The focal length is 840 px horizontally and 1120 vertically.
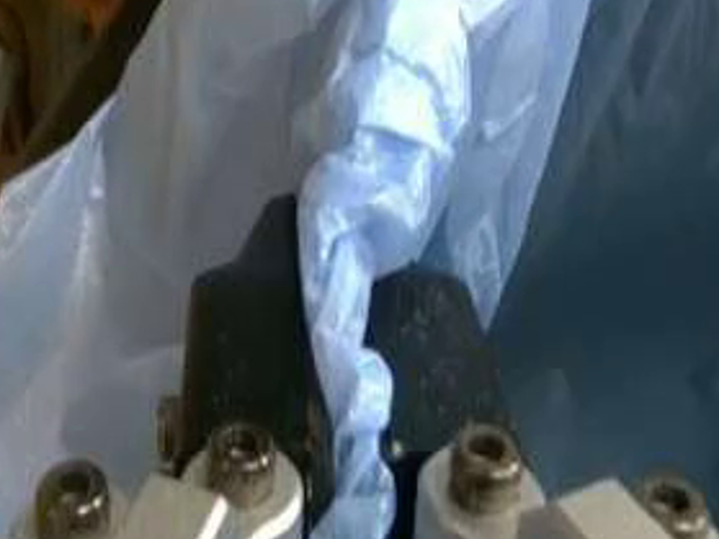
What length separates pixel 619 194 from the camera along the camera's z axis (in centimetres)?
21.8

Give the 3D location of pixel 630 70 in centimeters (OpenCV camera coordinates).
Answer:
(6.1, -3.4, 20.0)

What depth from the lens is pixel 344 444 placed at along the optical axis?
0.098 meters

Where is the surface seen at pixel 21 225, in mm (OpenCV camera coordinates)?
(-63, -6, 149)

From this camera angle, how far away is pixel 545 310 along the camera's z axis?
0.235 meters

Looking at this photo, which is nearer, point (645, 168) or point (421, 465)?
point (421, 465)

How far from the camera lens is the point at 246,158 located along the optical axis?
13.6 centimetres

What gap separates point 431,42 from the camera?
11.7cm

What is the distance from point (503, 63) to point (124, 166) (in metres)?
0.067

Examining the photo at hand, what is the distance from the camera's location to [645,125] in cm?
20.8

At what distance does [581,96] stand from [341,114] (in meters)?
0.106

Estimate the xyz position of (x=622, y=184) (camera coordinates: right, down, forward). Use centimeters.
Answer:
(6.4, -1.6, 21.6)

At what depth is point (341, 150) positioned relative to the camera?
11.2 cm

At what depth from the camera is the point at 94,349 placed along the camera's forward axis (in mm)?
148

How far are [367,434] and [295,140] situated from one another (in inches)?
1.59

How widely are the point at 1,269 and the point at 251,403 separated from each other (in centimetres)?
7.4

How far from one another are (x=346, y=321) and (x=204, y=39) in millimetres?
51

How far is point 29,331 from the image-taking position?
149mm

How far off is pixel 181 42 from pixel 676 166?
5.15 inches
